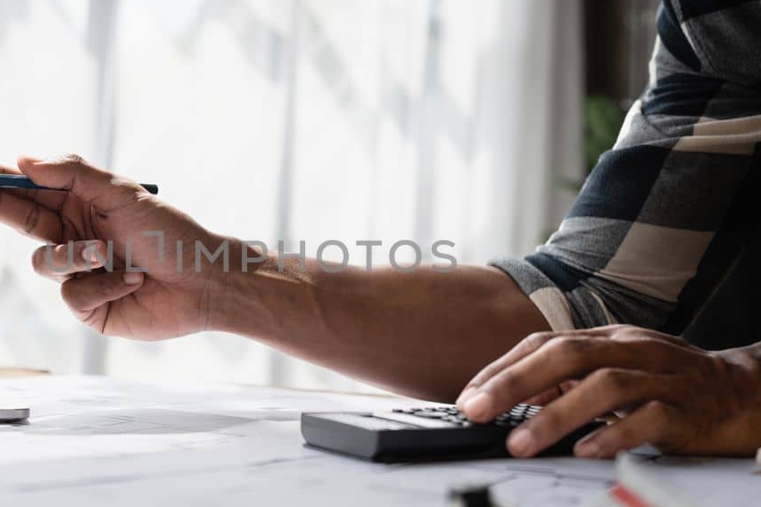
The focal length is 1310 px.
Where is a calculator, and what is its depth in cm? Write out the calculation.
Position in the image: (423, 435)
Edges: (302, 435), (599, 423)
Apparent span = √((599 - 302)² + (435 - 423)²) = 297 px
Actual span ≈ 16.0 cm
Distance from the camera = focal length · actual span / apparent span = 1310 · 16.0 / 297 = 70.6 cm
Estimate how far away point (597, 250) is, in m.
1.021
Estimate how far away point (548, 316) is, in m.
0.996
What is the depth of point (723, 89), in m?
1.070
